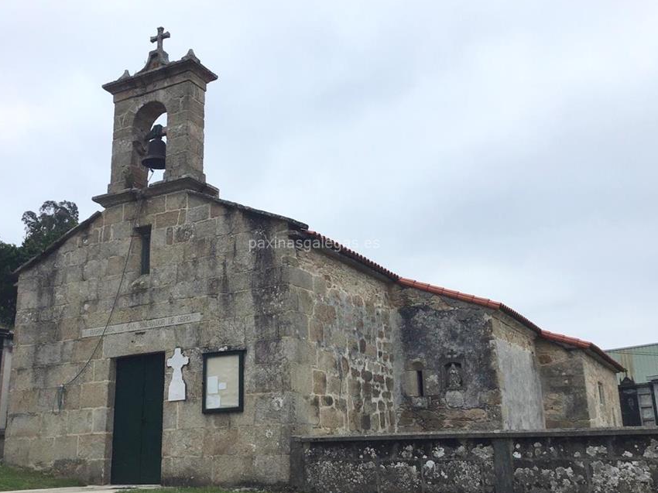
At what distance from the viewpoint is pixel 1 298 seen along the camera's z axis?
29.5 m

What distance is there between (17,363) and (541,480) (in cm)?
954

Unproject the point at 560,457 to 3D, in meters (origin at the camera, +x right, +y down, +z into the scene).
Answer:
(2.48, 2.26, 7.51)

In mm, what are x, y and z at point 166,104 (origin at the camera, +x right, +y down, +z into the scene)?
(-2920, -2549, 12392)

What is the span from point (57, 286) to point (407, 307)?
6541mm

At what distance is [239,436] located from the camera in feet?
33.2

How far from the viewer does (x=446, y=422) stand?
1213 centimetres

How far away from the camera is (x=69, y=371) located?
12.0 m

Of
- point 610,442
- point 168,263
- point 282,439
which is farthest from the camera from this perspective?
point 168,263

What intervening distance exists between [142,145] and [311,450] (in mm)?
6674

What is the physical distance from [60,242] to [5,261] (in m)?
18.9

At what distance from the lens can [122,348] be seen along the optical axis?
11.6m

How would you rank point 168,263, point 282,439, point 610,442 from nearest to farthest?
point 610,442 → point 282,439 → point 168,263

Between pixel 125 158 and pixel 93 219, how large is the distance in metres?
1.27

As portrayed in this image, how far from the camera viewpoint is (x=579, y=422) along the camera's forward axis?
14.3 metres

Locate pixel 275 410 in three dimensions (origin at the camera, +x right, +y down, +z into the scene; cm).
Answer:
(-77, 236, 994)

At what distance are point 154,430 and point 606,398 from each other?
11.3 m

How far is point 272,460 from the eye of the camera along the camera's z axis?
974 centimetres

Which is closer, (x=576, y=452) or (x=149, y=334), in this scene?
(x=576, y=452)

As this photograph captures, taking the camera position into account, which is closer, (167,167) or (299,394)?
(299,394)

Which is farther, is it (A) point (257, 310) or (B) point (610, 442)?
(A) point (257, 310)

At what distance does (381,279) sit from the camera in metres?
13.1

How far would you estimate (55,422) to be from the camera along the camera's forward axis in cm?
1187
